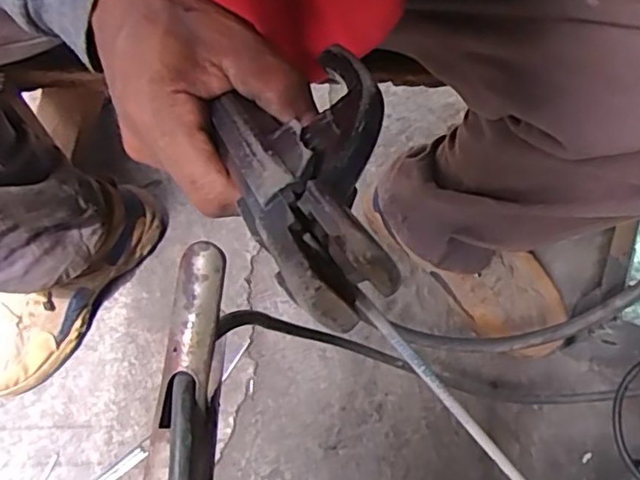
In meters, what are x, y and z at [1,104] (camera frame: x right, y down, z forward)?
(-0.258, -0.109, 0.507)

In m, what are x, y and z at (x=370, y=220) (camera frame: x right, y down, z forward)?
(0.063, -0.022, 0.707)

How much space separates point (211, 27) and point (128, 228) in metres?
0.471

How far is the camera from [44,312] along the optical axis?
659 millimetres

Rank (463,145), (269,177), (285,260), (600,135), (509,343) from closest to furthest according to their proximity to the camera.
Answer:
1. (285,260)
2. (269,177)
3. (600,135)
4. (463,145)
5. (509,343)

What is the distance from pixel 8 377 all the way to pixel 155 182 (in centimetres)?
28.5

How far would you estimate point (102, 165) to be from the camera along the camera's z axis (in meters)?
0.779

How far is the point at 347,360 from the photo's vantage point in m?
0.673

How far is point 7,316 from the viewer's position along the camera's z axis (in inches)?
26.18

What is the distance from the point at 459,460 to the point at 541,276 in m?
0.226

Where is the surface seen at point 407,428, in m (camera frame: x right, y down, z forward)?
(0.099, 0.212, 0.638)

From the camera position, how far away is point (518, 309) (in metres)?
0.629

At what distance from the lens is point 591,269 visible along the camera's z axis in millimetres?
686

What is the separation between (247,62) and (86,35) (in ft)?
0.301

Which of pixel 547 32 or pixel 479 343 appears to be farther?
pixel 479 343

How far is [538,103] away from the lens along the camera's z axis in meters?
0.314

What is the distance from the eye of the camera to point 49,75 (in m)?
0.506

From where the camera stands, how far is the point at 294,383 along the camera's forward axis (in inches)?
26.40

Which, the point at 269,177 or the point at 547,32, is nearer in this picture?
the point at 269,177

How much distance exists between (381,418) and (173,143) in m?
0.488

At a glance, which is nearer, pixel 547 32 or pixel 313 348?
pixel 547 32

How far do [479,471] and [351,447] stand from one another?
0.143 m

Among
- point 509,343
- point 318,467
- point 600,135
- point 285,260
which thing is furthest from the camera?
point 318,467
